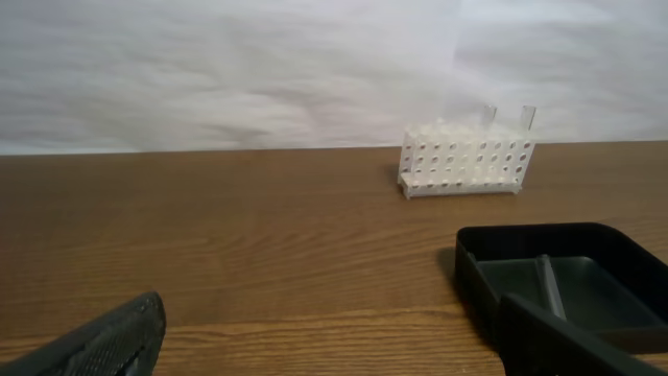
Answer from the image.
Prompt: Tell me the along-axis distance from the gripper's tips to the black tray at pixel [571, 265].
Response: Approximately 23.8 centimeters.

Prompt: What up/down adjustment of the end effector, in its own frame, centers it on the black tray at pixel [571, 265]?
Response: Down 16.6 centimeters.

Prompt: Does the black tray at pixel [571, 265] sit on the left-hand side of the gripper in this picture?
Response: No.

